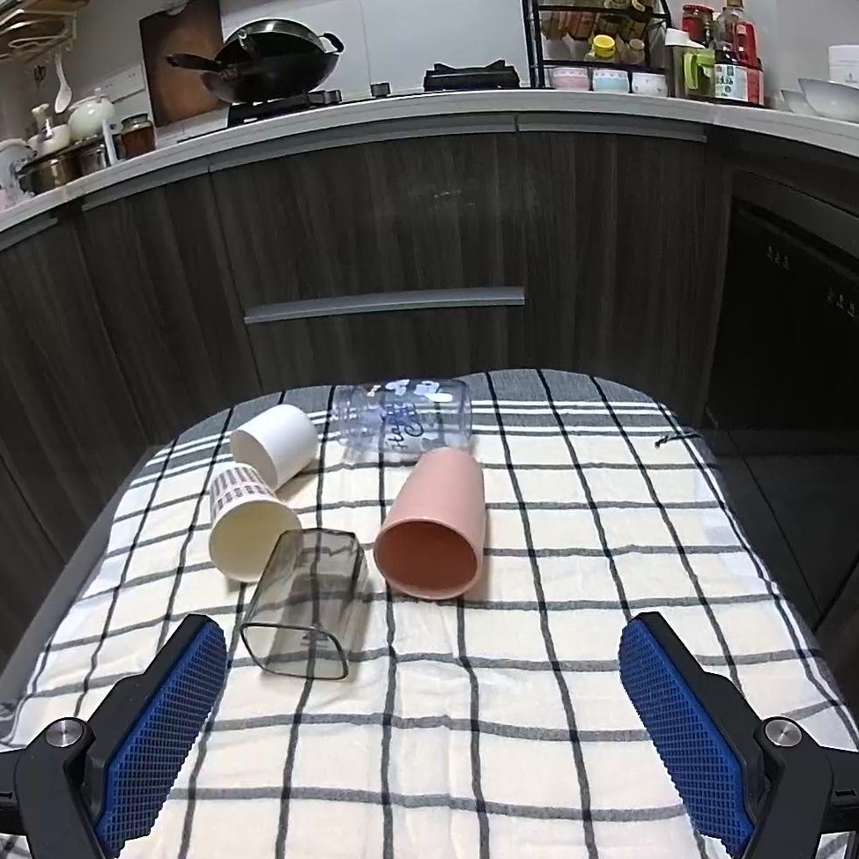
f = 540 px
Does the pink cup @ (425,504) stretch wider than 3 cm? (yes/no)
Yes.
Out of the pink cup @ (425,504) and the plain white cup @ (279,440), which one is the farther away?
The plain white cup.
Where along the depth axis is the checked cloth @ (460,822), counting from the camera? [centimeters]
25.4 cm.
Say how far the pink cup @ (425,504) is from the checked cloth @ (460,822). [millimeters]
206 mm.
